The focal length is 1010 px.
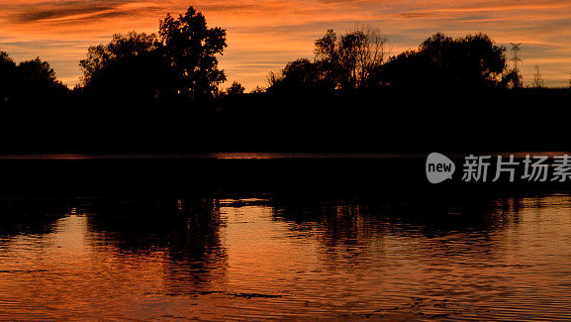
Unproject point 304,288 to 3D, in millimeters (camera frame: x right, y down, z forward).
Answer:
(240, 1633, 12952)

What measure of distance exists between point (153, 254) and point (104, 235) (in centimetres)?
339

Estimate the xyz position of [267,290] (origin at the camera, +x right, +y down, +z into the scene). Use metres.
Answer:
(-0.22, 1.64, 12.76)

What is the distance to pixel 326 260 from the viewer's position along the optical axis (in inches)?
623

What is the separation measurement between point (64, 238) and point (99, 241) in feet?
3.15

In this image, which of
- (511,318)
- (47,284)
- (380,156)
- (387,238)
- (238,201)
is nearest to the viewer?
(511,318)

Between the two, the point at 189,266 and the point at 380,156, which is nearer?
the point at 189,266

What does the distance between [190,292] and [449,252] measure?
572 centimetres

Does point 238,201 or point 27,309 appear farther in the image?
point 238,201

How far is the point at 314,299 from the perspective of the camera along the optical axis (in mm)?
12103

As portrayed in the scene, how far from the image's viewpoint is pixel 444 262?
51.0 ft

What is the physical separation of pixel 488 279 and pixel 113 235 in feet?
28.7

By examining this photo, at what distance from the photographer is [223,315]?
1105cm

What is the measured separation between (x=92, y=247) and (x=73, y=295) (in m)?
5.43

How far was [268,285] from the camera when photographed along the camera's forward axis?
13.2m

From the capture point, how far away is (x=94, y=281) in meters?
13.6

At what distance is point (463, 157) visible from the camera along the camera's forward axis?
241 feet

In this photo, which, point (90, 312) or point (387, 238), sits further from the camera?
point (387, 238)

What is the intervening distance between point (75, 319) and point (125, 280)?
9.38ft

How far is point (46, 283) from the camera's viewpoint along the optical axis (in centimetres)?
1342

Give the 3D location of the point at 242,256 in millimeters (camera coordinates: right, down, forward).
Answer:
(-693, 1548, 16461)

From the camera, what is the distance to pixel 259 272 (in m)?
14.4

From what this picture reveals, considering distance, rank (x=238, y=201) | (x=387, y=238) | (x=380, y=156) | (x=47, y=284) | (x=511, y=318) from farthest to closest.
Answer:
(x=380, y=156)
(x=238, y=201)
(x=387, y=238)
(x=47, y=284)
(x=511, y=318)
